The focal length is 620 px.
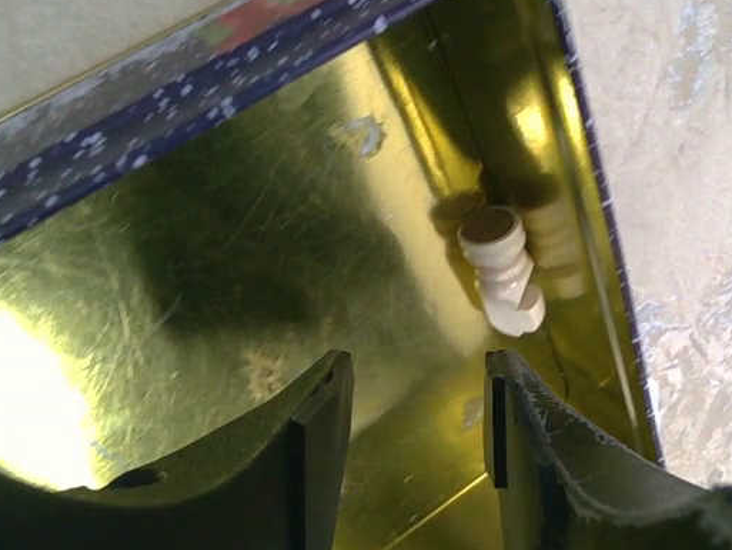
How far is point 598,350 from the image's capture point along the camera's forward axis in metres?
0.154

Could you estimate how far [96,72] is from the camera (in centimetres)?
11.7

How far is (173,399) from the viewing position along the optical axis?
15.5cm

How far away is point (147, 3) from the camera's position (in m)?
0.118

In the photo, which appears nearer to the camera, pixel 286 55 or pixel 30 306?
pixel 286 55

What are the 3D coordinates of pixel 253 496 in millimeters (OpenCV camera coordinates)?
(-13, 26, 75)

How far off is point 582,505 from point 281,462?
1.72 inches

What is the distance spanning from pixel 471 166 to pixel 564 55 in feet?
0.197

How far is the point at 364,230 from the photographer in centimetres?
15.3

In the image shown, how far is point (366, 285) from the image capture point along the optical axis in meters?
0.161

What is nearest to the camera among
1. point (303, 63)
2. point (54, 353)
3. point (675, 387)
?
point (303, 63)

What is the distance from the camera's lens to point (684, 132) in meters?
0.185

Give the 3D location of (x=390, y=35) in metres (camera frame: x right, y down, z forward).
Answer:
(0.005, -0.052, 0.131)

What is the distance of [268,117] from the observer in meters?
0.131

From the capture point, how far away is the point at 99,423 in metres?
0.150

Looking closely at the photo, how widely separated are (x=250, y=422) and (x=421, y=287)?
0.257 feet

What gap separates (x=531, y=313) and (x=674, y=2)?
9.7 centimetres

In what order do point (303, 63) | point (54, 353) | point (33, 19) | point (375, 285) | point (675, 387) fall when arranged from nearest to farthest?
1. point (303, 63)
2. point (33, 19)
3. point (54, 353)
4. point (375, 285)
5. point (675, 387)

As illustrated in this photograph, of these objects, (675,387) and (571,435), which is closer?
(571,435)

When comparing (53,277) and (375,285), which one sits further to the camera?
(375,285)

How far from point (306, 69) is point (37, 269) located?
0.258ft

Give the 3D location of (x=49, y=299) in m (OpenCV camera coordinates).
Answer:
(-0.062, 0.005, 0.133)
